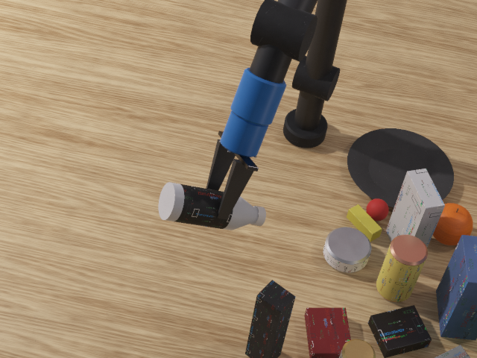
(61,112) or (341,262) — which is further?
(61,112)

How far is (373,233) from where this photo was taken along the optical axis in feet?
5.676

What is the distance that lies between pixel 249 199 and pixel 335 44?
338 millimetres

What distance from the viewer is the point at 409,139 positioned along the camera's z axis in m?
1.918

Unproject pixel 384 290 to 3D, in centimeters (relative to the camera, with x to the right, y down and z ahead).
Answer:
(26.0, 19.9, 165.2)

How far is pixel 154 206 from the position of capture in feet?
5.756

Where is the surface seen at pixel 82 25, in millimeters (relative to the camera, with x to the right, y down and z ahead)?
(-348, -342, 2067)

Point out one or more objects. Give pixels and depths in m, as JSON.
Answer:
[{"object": "ball", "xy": [377, 209], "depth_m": 1.753}, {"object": "box", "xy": [416, 207], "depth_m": 1.621}]

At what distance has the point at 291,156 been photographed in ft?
6.143

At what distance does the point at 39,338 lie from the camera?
60.96 inches

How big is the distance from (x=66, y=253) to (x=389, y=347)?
0.592m

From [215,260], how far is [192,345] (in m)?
0.182

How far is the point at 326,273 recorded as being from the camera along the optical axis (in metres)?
1.692

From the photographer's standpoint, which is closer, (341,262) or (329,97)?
(341,262)

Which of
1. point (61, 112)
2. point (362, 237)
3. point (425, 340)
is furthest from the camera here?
point (61, 112)

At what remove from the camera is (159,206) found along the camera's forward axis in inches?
54.06

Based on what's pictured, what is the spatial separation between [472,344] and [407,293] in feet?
0.463

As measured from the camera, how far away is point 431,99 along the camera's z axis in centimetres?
202.1
